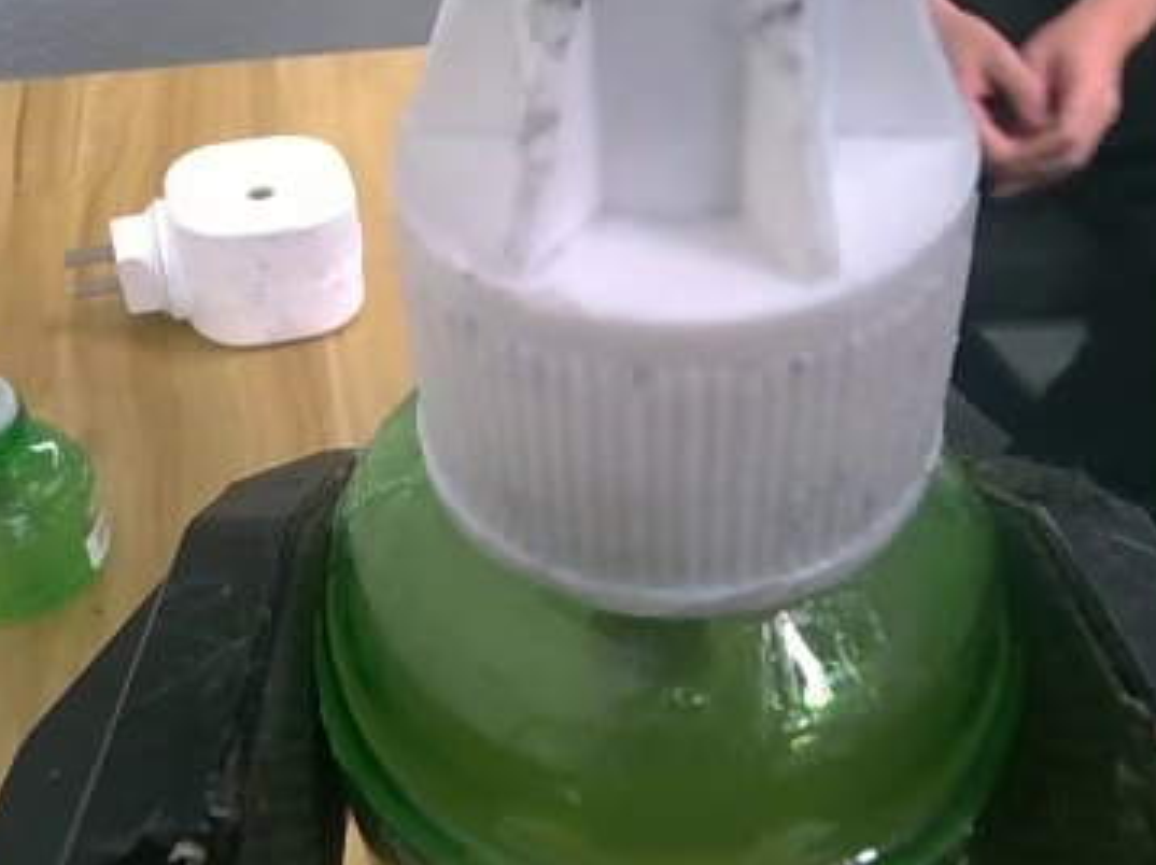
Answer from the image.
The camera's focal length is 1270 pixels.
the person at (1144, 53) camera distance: 0.895 meters
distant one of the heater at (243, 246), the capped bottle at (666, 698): the heater
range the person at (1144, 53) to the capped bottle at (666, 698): 0.974 meters
